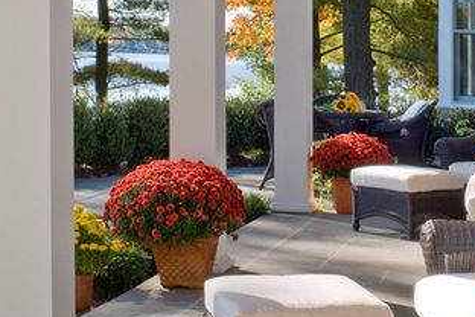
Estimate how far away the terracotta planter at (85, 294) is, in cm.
603.5
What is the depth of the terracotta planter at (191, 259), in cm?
655.5
